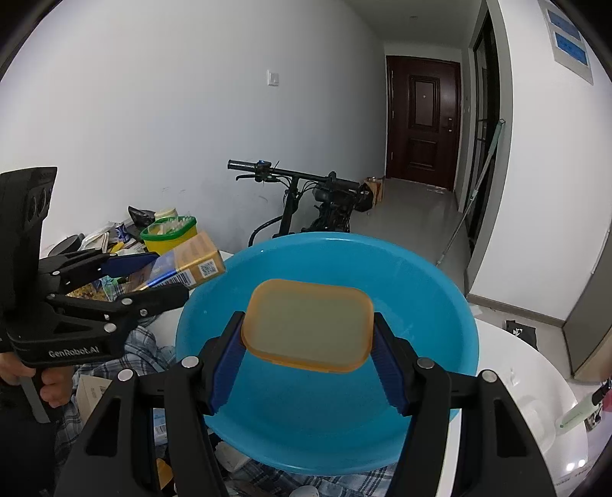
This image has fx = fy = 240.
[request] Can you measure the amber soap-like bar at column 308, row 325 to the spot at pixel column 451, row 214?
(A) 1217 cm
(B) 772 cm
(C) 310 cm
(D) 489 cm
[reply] C
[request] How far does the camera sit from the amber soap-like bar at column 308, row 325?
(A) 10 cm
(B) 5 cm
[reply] A
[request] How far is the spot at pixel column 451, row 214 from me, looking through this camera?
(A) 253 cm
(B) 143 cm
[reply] A
